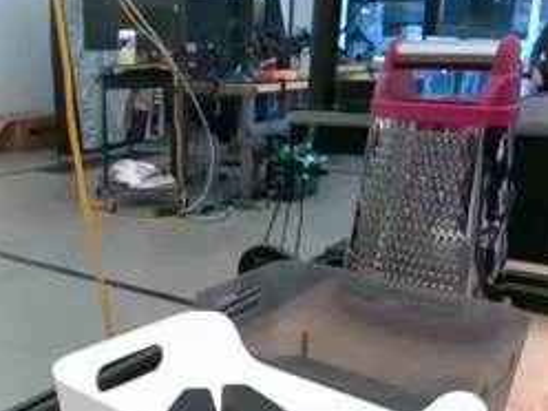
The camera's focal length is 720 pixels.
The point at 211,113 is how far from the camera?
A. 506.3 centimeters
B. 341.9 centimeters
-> A
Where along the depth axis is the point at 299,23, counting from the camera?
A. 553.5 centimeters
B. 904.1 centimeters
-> A
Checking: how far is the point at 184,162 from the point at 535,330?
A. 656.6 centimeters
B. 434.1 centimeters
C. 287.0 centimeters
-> B
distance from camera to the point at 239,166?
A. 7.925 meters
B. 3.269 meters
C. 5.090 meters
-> C
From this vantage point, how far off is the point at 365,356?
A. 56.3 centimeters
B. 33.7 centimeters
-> A
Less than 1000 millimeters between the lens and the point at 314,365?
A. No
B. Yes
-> B
